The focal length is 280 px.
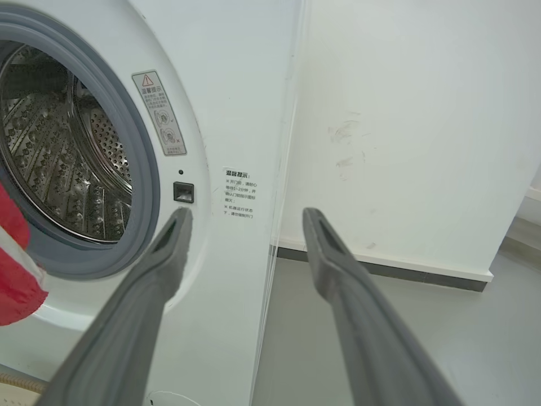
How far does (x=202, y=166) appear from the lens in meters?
0.272

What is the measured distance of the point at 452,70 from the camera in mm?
707

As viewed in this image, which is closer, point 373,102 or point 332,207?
point 373,102

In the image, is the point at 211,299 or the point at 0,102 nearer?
the point at 211,299

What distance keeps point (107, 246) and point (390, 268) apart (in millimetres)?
853

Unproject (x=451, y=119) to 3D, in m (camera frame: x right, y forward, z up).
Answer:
(0.466, 0.753, 0.217)

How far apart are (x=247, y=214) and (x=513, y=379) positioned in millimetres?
814

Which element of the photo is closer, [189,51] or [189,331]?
[189,51]

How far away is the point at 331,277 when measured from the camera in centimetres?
8.7

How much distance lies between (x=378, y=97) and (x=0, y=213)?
31.70 inches

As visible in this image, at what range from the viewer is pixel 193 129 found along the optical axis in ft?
0.852

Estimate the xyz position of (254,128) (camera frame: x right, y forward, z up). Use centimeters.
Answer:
(-1.4, 23.5, 6.3)

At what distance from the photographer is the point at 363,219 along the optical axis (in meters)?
0.900

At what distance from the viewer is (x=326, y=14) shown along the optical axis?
0.690 m

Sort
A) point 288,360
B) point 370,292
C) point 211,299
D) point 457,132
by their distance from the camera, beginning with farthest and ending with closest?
point 457,132, point 288,360, point 211,299, point 370,292

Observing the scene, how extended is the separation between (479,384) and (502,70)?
0.733m

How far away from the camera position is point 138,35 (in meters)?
0.228

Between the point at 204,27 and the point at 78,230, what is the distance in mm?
436

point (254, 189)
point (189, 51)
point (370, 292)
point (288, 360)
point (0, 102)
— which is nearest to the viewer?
point (370, 292)

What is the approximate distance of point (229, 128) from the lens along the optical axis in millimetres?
237

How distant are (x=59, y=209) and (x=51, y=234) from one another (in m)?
0.142

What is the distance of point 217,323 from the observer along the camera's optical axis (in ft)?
1.115

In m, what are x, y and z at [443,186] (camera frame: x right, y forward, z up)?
(0.486, 0.823, 0.047)
